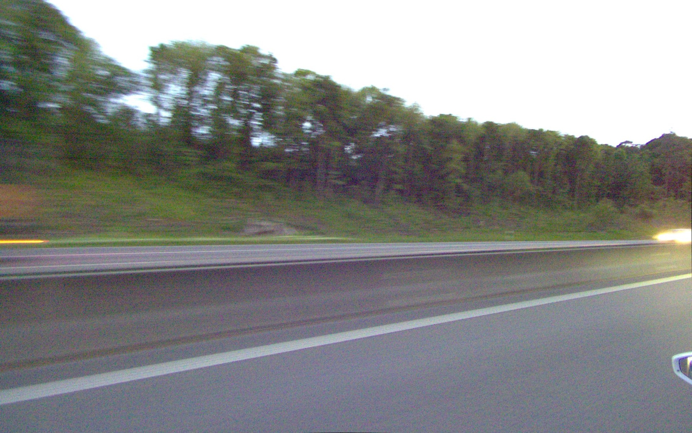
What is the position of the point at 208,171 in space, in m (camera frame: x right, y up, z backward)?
(-20.60, 6.74, -52.12)

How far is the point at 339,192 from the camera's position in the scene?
70.1 m

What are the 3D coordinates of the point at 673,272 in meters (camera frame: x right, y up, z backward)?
(10.17, -1.60, -11.10)

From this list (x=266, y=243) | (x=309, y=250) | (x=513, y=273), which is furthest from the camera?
(x=266, y=243)

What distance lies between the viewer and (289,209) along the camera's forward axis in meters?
55.7

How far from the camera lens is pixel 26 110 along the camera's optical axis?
47.0m

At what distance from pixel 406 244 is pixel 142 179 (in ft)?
136

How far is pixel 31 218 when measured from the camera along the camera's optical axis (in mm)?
12086

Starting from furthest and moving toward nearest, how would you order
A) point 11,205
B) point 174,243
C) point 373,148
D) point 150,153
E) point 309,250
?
point 373,148
point 150,153
point 174,243
point 309,250
point 11,205

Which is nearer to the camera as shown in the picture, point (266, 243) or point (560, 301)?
point (560, 301)

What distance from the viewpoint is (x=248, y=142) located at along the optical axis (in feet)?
204

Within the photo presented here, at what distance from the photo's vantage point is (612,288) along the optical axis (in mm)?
8013

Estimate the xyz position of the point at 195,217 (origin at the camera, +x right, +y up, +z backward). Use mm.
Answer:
(-18542, 219, -43085)

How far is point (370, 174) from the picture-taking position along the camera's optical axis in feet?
232

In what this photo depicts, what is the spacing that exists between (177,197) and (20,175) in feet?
122

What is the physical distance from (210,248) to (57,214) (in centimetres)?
717

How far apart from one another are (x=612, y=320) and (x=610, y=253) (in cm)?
548

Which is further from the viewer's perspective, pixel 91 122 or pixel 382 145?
pixel 382 145

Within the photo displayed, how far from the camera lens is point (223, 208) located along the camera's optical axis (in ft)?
161

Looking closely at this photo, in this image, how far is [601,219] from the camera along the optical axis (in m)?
64.1

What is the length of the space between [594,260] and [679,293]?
6.19 ft

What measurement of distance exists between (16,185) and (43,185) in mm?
715

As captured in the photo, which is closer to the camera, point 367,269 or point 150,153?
point 367,269
